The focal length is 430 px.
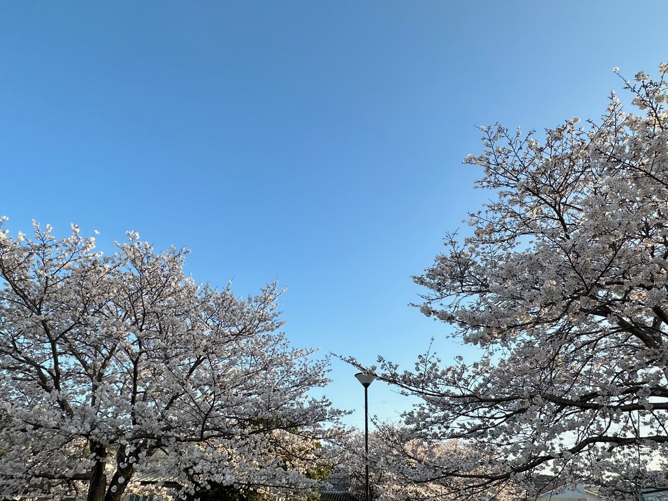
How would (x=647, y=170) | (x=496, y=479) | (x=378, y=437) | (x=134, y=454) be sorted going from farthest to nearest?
(x=378, y=437) > (x=134, y=454) > (x=496, y=479) > (x=647, y=170)

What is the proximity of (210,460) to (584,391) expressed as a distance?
8455mm

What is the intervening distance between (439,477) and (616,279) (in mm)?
4770

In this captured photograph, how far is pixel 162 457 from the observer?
10.1 m

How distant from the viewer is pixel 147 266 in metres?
11.4

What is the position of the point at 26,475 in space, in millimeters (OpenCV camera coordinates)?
(-7012, 5180, 9720)

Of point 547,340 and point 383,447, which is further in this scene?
point 383,447

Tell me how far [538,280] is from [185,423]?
26.4 ft

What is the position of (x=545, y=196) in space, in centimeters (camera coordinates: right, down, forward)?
(418, -101, 854)

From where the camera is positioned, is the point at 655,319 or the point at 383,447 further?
the point at 383,447

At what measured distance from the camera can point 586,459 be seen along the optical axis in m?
9.28

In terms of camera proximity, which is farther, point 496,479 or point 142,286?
point 142,286

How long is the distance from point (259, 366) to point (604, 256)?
30.2 ft

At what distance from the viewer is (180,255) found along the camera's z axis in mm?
12000

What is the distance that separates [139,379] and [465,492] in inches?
329

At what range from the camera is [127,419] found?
9.02 metres

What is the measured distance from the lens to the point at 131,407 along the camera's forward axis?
9.32 m

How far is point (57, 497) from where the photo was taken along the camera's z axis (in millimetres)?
14205

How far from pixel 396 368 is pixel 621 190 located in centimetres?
517

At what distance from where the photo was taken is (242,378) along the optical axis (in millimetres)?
11548

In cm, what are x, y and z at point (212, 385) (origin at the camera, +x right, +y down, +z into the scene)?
(-306, 346, 1076)

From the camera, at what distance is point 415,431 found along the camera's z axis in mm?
8610

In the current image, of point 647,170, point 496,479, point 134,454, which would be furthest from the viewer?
point 134,454
